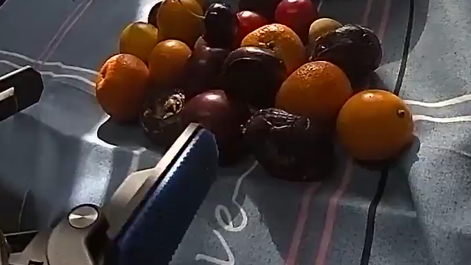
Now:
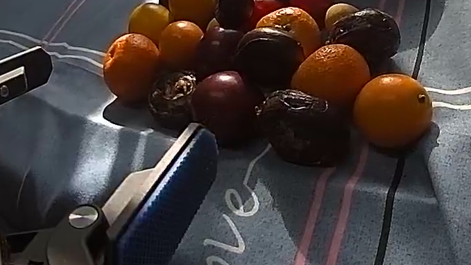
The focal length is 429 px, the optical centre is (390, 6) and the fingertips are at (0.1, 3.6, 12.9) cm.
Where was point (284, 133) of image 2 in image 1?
[268, 151]
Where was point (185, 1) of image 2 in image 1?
[173, 19]
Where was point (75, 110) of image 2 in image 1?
[70, 130]
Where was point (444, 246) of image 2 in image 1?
[425, 258]
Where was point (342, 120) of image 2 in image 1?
[325, 136]
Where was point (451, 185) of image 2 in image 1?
[430, 199]
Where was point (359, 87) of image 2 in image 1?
[341, 104]
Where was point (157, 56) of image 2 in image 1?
[147, 75]
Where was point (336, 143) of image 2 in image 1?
[321, 159]
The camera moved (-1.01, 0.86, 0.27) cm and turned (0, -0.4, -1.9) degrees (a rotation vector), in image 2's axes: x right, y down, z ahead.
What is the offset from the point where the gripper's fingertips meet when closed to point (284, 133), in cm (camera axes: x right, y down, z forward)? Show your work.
In image 1: (268, 151)
Lens distortion: too large to triangulate
Depth by eye ≈ 19.5 cm
Right of the camera ≈ -5.1 cm
Down from the camera ≈ 6.1 cm
Offset = (right, down, depth) − fingertips = (-5.1, 6.1, 19.5) − (0.1, 3.6, 12.9) = (-5.2, 2.5, 6.6) cm
Between the fingers? no
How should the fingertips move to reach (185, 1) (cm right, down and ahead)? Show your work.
In image 1: (173, 19)
Lens distortion: too large to triangulate
Depth by eye ≈ 29.4 cm
Right of the camera ≈ -15.3 cm
Down from the camera ≈ -0.4 cm
Offset = (right, down, depth) − fingertips = (-15.3, -0.4, 29.4) − (0.1, 3.6, 12.9) = (-15.4, -4.0, 16.5) cm
Between the fingers? no
